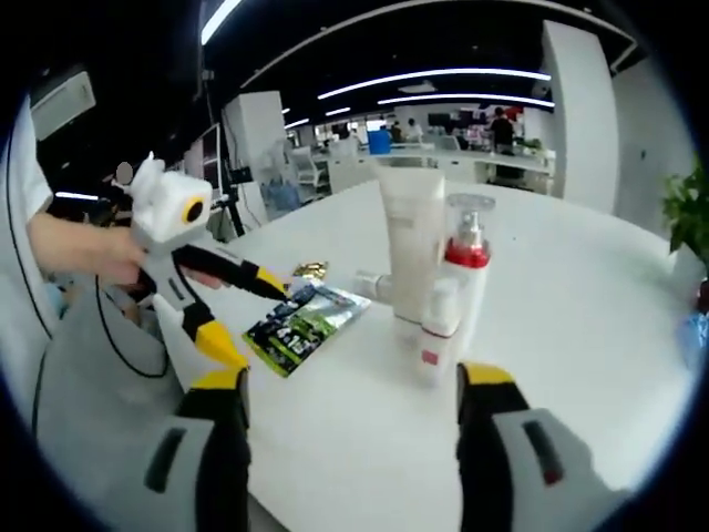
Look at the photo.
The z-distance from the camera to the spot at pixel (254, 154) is 3.95 metres.
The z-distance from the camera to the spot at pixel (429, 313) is 0.16 metres.
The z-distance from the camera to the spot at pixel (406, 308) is 0.24 metres.
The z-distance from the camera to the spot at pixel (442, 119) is 4.01 metres.
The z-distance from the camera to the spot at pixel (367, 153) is 2.96 metres.
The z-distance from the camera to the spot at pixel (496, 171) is 2.56 metres.
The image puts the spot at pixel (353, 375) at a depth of 0.23 metres.
